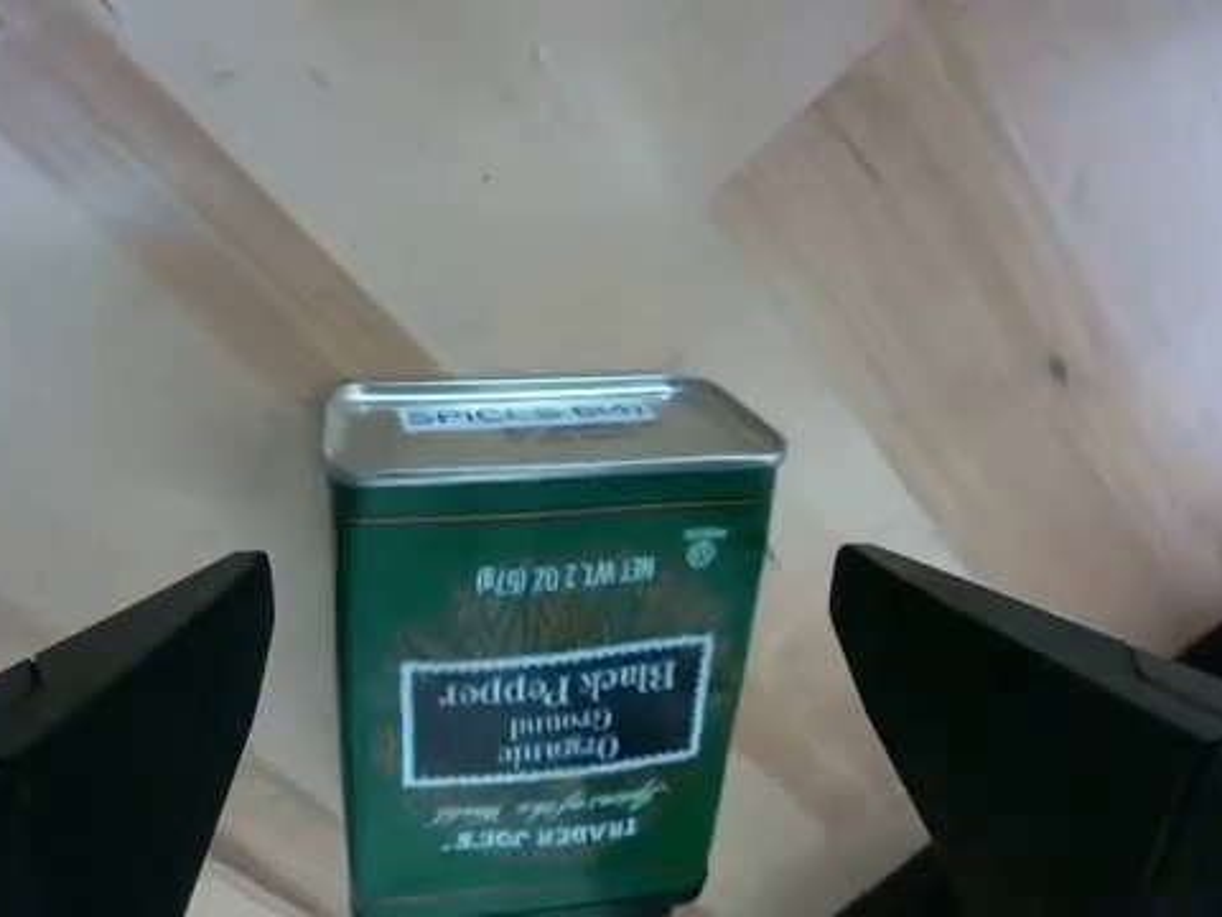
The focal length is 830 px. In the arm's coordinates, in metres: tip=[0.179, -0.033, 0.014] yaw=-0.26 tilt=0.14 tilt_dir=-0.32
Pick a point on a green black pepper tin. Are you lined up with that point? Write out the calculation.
Green black pepper tin: pixel (553, 650)
Going straight down, the gripper lands at: (574, 593)
Error right in the picture ≈ -0.004 m
Error up in the picture ≈ -0.006 m
Picture right, in the arm's axes = (cos(yaw), sin(yaw)) = (cos(-0.26), sin(-0.26)) = (0.966, -0.257)
Picture up, in the arm's axes = (-sin(yaw), cos(yaw)) = (0.257, 0.966)
Move = error right × picture right + error up × picture up = -0.004 × (0.966, -0.257) + (-0.006) × (0.257, 0.966) = (-0.005, -0.005) m
Goal = tip + move = (0.179, -0.033) + (-0.005, -0.005) = (0.174, -0.038) m
Distance to move = √((-0.005)² + (-0.005)²) = 0.007 m
Lined up (within 0.02 m)? 0.007 < 0.02, so yes
